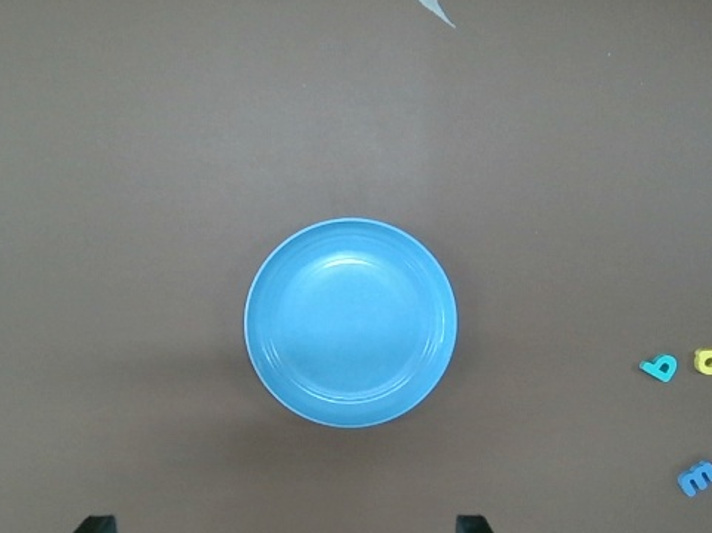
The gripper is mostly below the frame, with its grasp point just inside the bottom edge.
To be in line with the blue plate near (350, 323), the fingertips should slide 3 centimeters right.
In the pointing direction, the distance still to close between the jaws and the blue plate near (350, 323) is 39 centimeters.
